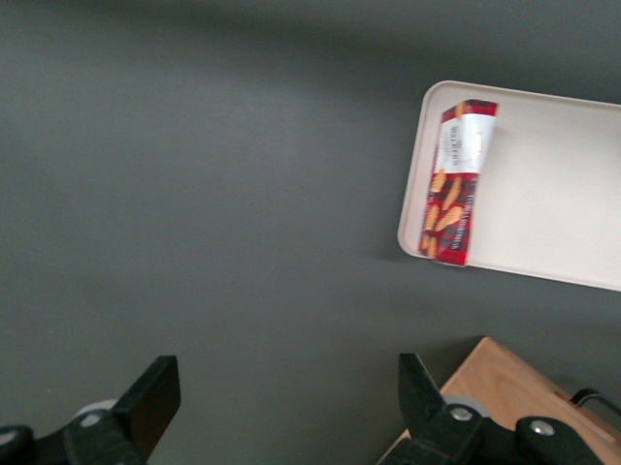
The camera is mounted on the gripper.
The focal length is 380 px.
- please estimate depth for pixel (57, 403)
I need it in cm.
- 67.8 cm
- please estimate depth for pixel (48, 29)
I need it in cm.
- 59.3 cm
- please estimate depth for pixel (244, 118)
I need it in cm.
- 58.5 cm
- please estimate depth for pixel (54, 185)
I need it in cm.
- 62.5 cm
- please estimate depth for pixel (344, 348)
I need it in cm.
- 61.8 cm
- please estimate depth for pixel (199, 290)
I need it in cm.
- 62.6 cm
